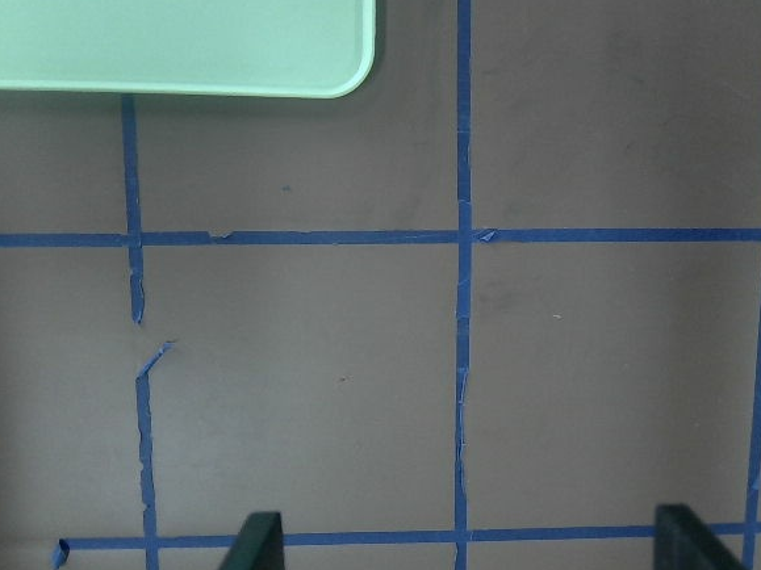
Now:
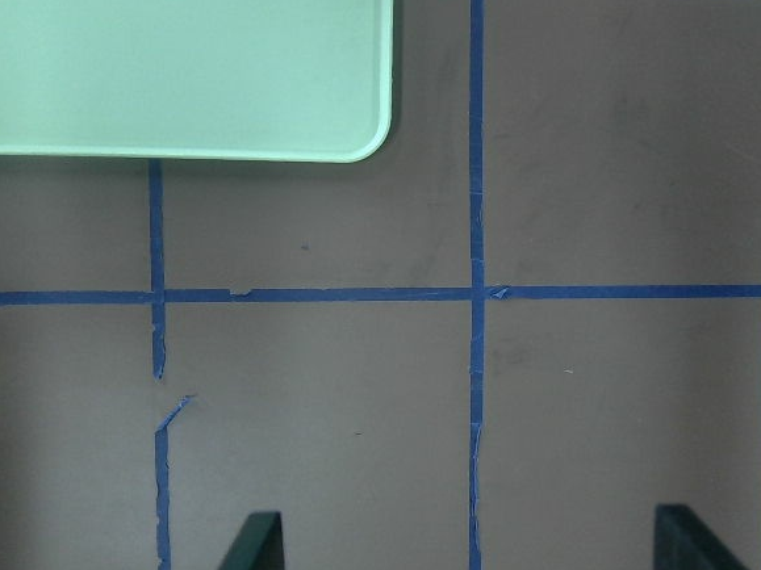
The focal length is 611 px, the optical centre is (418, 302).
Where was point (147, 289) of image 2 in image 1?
[124, 232]
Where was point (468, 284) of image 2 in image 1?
[455, 227]
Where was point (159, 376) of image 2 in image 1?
[138, 321]
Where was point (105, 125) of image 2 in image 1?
[74, 58]
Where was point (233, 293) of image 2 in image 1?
[212, 236]
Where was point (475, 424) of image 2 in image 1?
[461, 370]
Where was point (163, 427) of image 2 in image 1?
[144, 373]
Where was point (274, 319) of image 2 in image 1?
[255, 263]
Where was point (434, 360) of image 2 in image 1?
[420, 305]
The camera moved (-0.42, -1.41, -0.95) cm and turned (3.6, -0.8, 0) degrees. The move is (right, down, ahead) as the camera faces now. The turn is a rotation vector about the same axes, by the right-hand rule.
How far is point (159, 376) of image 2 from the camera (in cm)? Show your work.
In image 1: (138, 321)
Lens distortion: small
With the camera's turn undone = (138, 321) rotated by (-3.6, 0.8, 0) degrees = (147, 359)
Disparity in y = 359 - 376 = -17 px
Pixels from centre = 359 - 302 = 57 px
Depth = (focal length * move down - pixels from centre * move ahead) / disparity = (611 * (-1.41) - 57 * (-0.95)) / (-17) = (-861.51 - (-54.15)) / (-17) = -807.36 / (-17) = 47.5 cm
